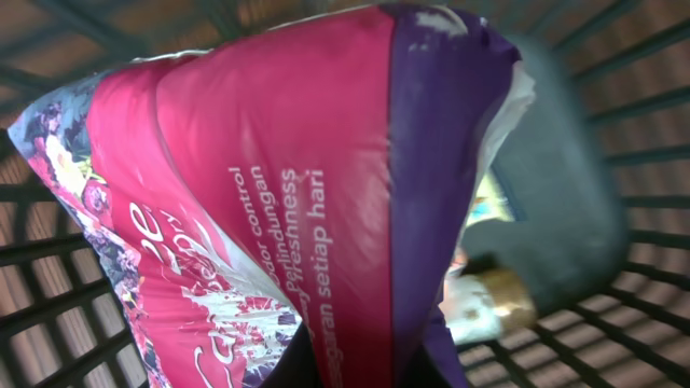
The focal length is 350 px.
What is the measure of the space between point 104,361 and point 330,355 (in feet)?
0.666

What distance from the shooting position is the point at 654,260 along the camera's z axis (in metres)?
0.266

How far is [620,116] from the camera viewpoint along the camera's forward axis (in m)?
0.252

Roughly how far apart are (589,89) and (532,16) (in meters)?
0.073

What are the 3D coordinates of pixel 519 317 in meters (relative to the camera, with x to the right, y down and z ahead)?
(0.130, 0.092, 0.261)

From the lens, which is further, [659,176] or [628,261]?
[628,261]

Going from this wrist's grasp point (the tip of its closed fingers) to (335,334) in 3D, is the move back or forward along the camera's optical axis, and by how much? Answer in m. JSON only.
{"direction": "back", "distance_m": 0.031}

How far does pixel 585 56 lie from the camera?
10.04 inches

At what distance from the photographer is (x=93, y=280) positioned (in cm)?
21.2

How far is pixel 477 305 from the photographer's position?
0.261m

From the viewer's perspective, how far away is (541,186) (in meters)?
0.299

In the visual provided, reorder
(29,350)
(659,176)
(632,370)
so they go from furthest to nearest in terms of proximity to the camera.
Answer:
(659,176) > (632,370) > (29,350)

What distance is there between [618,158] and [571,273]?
10.2cm

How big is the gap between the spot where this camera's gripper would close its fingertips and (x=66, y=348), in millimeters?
177

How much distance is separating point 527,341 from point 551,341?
0.017 meters

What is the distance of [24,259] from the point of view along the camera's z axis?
179mm

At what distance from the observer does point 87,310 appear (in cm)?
20.2

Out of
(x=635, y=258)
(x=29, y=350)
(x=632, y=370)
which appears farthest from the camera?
(x=635, y=258)

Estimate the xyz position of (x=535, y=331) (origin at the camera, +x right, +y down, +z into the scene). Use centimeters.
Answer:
(15.3, 11.0, 28.0)

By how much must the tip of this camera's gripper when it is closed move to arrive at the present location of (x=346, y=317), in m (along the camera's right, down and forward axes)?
(0.001, -0.012, -0.033)

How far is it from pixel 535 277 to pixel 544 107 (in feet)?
0.478

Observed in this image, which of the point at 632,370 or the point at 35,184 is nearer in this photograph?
the point at 35,184

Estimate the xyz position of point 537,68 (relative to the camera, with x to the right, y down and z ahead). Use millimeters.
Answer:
(159, -105, 288)

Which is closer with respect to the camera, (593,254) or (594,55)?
(594,55)

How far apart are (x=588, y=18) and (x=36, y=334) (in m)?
0.377

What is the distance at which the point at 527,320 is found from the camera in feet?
0.867

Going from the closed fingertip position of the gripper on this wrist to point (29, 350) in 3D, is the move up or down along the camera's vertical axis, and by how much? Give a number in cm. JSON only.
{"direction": "down", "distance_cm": 4.1}
